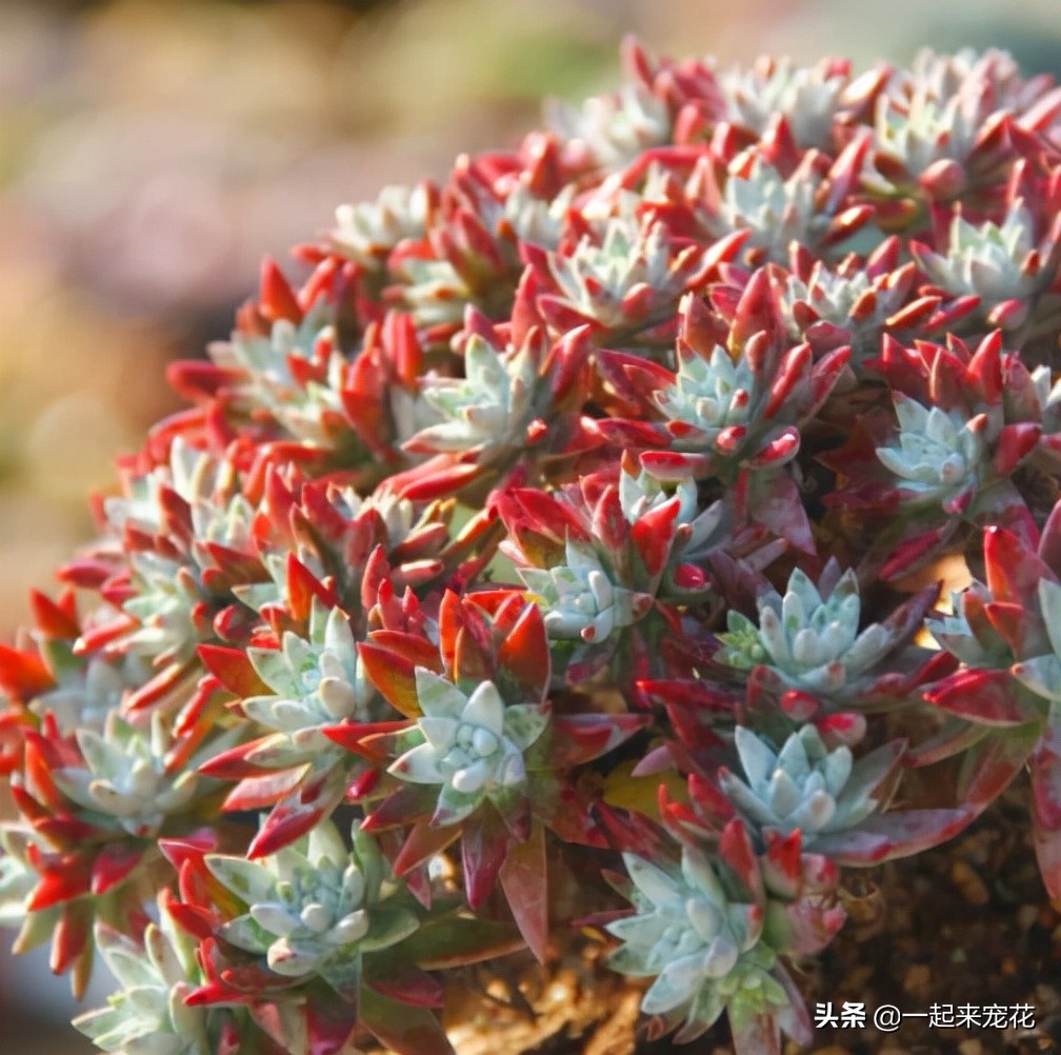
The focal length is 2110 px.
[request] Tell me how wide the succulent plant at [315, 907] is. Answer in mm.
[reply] 36 millimetres
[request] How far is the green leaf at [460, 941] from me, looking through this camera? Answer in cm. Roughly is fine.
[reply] 36 centimetres
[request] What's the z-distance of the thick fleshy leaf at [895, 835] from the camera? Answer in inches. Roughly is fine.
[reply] 13 inches
